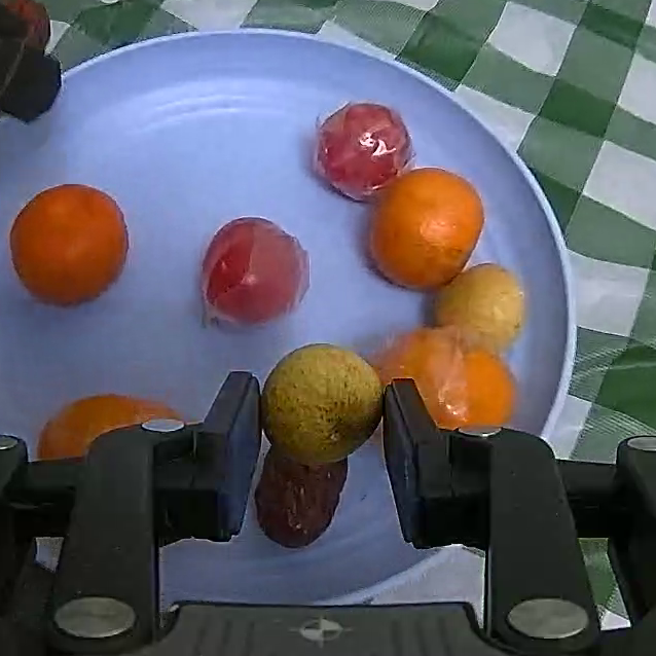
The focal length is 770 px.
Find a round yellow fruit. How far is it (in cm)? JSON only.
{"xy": [321, 396], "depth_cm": 13.5}
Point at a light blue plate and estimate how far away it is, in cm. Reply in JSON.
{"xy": [195, 132], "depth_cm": 27.3}
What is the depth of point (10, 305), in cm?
22.9
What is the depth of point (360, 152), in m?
0.250
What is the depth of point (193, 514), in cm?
9.1
